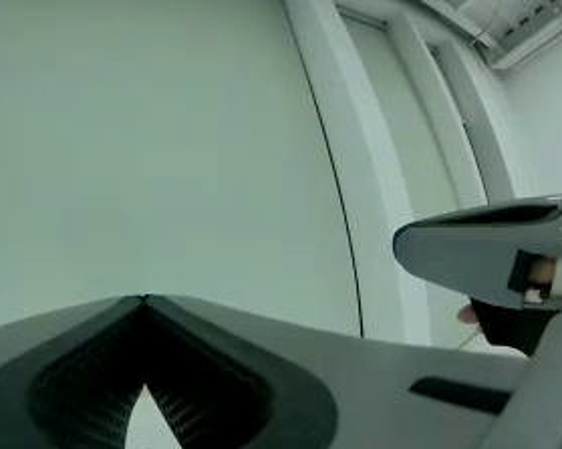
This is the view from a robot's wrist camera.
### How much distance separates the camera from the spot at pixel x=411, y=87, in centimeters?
219.1

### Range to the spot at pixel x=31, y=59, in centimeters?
67.3

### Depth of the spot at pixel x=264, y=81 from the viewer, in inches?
51.6

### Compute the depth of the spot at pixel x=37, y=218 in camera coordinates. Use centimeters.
65.4

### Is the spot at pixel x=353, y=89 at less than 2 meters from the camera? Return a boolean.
True

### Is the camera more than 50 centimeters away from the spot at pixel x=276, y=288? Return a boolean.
True

